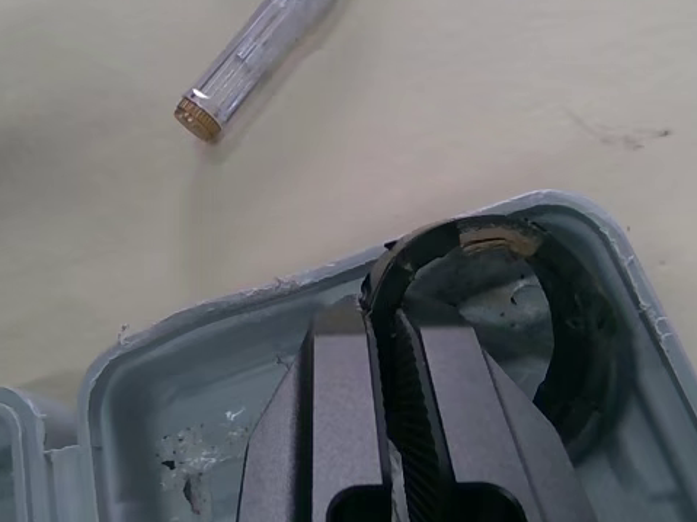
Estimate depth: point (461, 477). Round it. approx. 6 cm
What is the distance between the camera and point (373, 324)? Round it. approx. 9 cm
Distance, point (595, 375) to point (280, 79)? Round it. approx. 12 cm
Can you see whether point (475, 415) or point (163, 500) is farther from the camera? point (163, 500)
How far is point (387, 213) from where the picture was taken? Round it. approx. 15 cm
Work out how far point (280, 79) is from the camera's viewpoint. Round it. approx. 17 cm
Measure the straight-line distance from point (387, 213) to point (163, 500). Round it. approx. 9 cm
